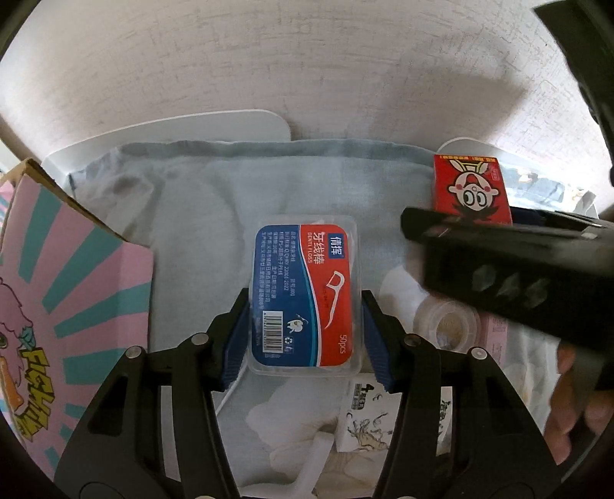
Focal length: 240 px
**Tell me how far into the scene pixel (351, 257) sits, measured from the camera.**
roughly 11 centimeters

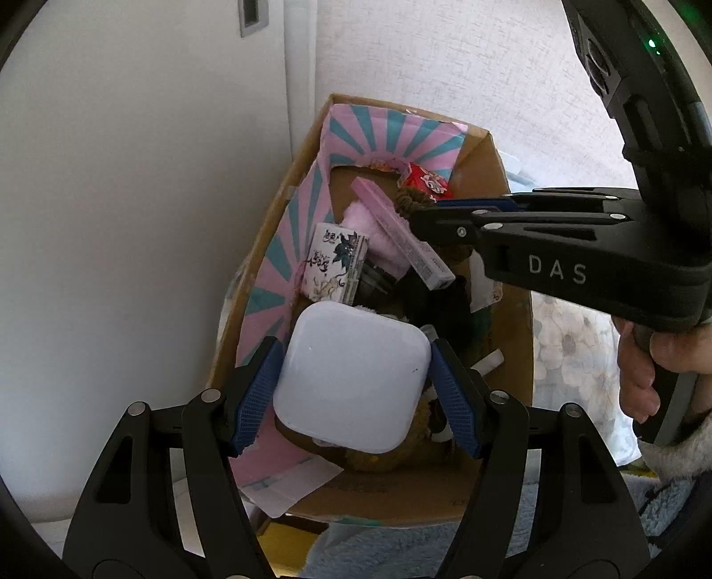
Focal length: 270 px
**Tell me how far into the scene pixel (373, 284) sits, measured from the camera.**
roughly 23 centimeters

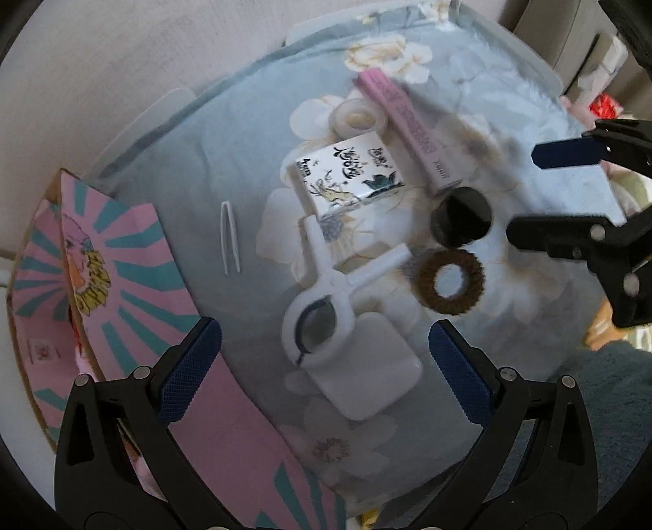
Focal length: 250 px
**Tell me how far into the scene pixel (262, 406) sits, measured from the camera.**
roughly 16 centimeters

